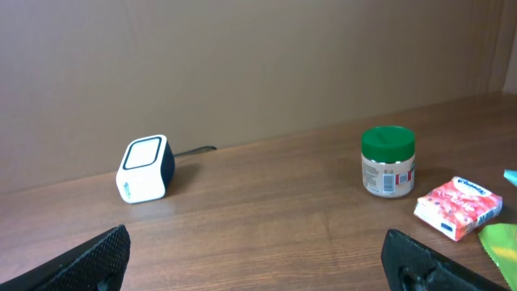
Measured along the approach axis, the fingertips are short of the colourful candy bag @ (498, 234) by 13 cm.
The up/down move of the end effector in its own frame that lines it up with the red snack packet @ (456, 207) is 11 cm down.
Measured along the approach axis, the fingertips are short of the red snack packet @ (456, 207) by 16 cm.
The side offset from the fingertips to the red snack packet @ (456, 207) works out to 22 cm right.
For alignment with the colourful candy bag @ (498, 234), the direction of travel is right.
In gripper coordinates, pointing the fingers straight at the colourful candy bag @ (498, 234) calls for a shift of 24 cm right and 12 cm down.
